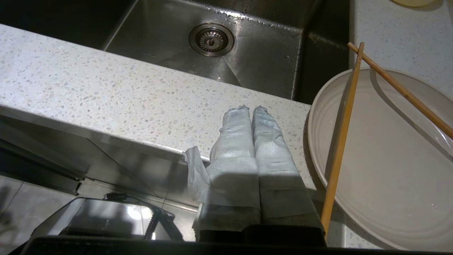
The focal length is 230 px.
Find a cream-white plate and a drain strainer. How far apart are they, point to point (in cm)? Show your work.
Cream-white plate: at (394, 197), depth ≈ 21.9 cm
Drain strainer: at (211, 39), depth ≈ 59.3 cm
Offset in the image plane ≈ 36.0 cm
Depth offset = 59.3 − 21.9 = 37.4 cm
Straight-line distance = √(offset in the image plane² + depth offset²) = √(36.0² + 37.4²) = 51.9 cm
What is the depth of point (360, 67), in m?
0.27
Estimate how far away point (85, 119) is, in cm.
22.4
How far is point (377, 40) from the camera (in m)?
0.32
